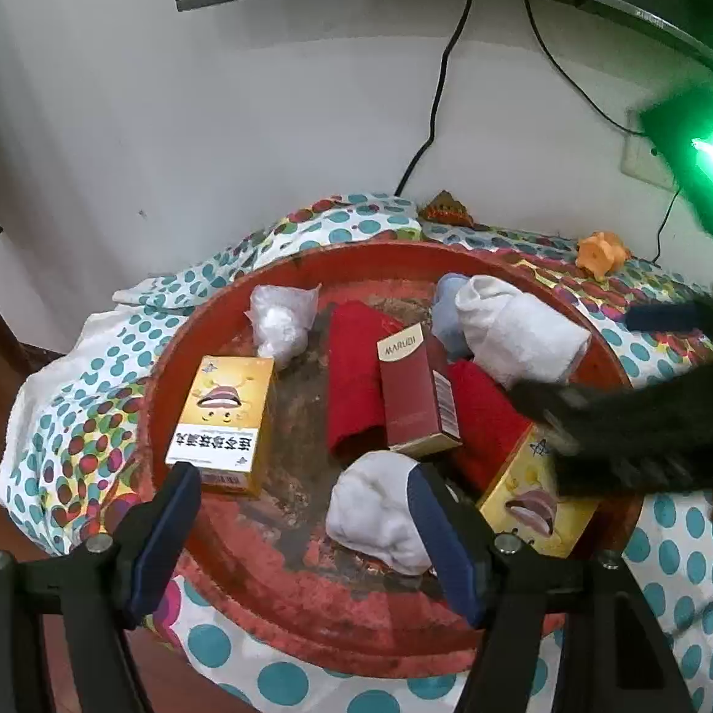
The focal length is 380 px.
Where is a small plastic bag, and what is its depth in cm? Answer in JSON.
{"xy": [282, 322], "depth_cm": 26.2}
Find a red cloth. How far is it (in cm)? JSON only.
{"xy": [356, 389], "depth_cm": 19.7}
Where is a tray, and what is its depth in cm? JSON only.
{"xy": [371, 617], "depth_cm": 15.3}
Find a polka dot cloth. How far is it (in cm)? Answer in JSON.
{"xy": [76, 408], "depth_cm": 41.4}
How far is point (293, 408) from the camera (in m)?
0.25
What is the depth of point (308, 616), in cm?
15.7
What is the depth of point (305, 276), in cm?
32.8
